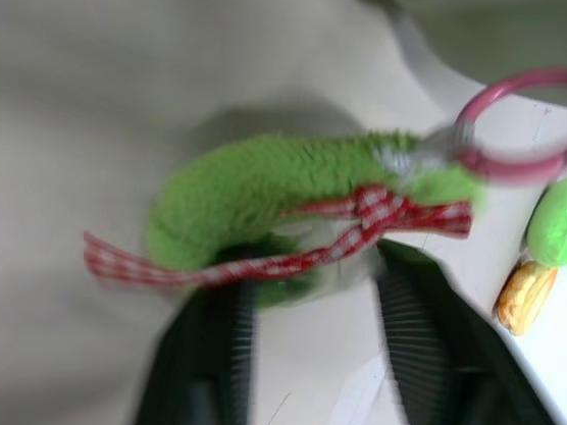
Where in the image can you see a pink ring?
(534, 126)

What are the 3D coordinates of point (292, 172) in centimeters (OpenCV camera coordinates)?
(0.2, -0.7, 7.5)

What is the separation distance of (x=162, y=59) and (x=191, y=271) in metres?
0.041

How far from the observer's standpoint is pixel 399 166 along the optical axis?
0.077 m

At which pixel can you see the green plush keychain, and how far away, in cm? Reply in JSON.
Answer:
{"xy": [259, 193], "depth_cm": 7.5}

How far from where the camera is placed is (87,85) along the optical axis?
0.068m

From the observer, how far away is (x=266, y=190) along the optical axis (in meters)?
0.075

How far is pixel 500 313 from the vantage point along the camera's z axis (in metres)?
0.423

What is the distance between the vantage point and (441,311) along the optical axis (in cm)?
7.0

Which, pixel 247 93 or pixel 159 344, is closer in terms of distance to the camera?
pixel 159 344

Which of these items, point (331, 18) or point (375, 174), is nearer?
point (375, 174)

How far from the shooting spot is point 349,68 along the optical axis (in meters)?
0.115

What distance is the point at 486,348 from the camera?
0.216 ft

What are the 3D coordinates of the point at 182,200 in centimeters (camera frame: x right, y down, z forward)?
(-1.8, -0.2, 7.2)

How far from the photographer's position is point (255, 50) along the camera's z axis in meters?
0.090

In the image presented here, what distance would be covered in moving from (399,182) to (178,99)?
1.85 inches

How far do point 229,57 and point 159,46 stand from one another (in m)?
0.017
